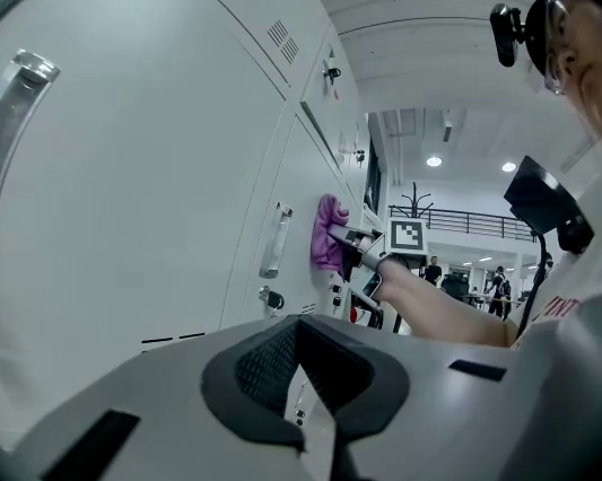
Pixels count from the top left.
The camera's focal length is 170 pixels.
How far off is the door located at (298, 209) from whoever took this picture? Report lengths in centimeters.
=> 28.6
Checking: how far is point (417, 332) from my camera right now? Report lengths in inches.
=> 8.9
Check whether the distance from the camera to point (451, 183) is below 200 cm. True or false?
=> false
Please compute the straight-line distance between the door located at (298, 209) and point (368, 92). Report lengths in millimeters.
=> 1711
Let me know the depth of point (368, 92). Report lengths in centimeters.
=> 119.4
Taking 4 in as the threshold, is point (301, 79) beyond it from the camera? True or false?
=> true
